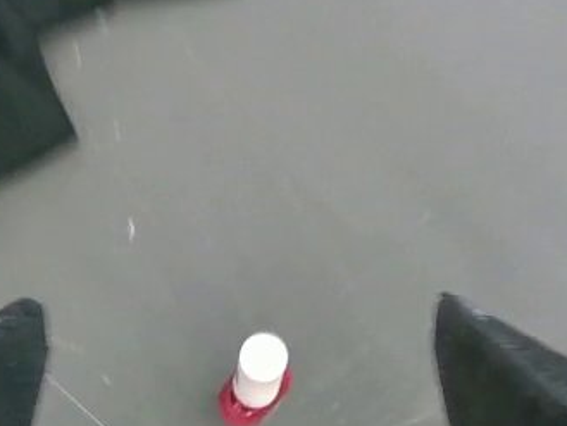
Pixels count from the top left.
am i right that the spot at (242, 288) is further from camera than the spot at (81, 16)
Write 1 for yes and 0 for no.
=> 0
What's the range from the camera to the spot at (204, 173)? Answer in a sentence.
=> Its depth is about 13.0 in.
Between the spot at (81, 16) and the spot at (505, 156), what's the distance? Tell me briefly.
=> ~9.3 in
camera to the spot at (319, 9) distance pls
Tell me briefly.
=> Around 15.1 in.
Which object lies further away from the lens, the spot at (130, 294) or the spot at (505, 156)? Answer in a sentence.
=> The spot at (505, 156) is the farther one.
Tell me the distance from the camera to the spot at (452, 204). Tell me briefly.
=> 13.3 in from the camera.
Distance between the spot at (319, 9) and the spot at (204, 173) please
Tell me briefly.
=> Around 4.8 in, point to point.
